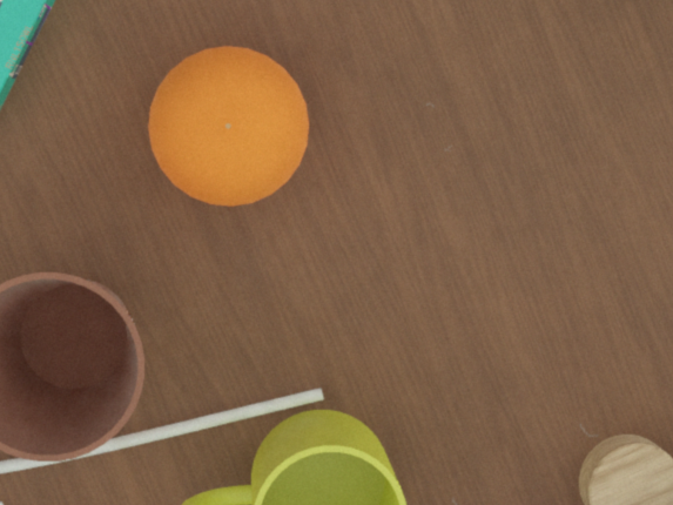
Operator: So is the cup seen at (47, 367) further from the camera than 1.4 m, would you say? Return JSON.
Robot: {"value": false}
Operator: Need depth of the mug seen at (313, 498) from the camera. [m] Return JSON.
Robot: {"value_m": 0.767}
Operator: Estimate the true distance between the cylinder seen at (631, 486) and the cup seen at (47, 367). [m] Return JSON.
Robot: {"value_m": 0.309}
